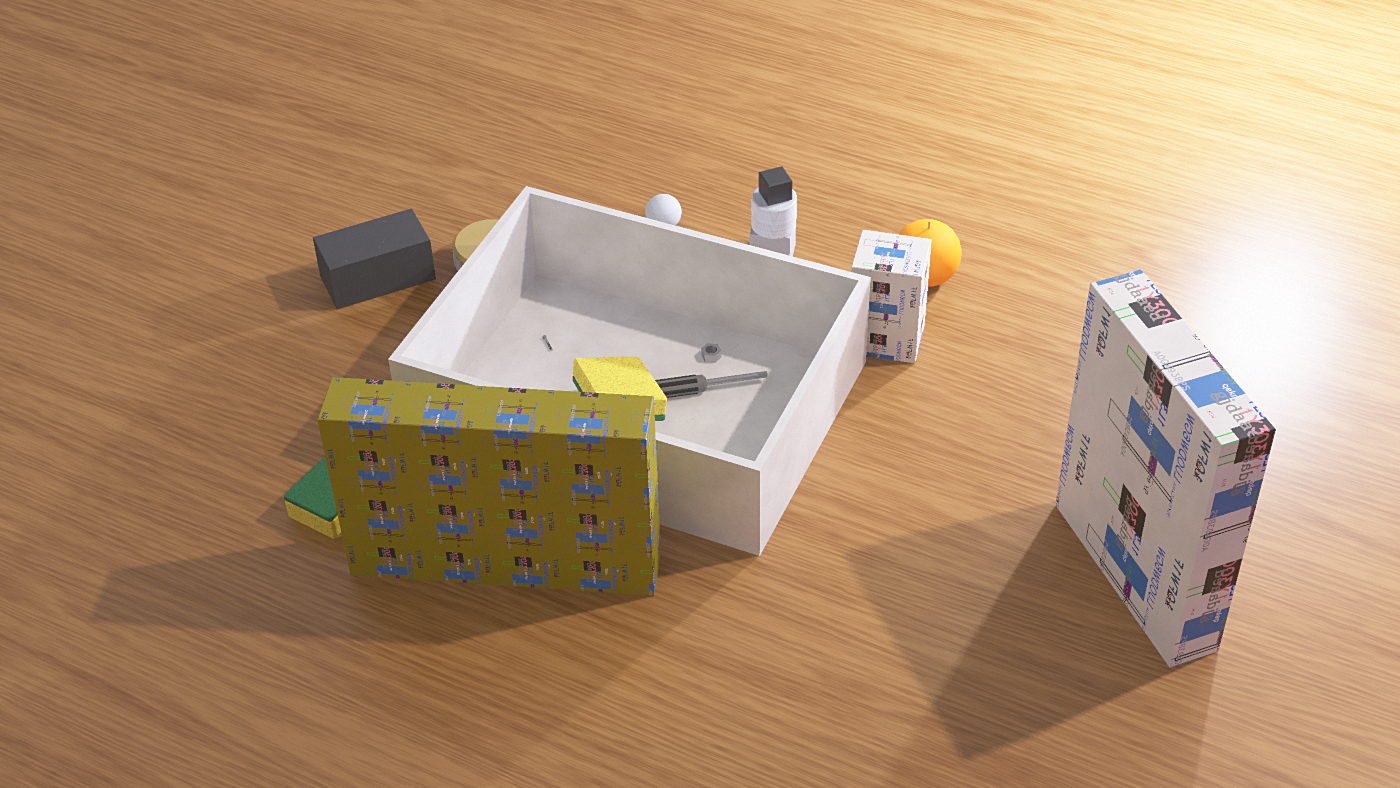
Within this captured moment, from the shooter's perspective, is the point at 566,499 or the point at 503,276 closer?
the point at 566,499

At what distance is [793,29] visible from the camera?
2601 millimetres

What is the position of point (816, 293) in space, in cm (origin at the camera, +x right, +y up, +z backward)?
(12.2, 10.6, -209.3)

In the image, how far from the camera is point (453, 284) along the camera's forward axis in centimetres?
206.3

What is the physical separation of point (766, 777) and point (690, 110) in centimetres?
99.8

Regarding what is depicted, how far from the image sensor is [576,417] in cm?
178.4

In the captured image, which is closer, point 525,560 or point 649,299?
point 525,560

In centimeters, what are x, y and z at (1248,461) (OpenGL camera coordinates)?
(45.8, -5.6, -166.5)

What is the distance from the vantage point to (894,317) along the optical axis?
6.893 feet

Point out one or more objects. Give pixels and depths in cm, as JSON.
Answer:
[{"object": "box", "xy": [1160, 465], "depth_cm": 174.8}]

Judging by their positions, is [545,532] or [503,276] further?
[503,276]

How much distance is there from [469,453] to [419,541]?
13.9 centimetres

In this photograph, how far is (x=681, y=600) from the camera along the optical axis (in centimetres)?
190.8

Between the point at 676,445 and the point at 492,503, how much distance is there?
184mm

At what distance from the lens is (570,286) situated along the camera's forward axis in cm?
223.6

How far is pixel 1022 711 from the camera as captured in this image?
1.807 metres

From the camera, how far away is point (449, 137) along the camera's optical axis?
244.5cm

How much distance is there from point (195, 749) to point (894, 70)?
1253 mm
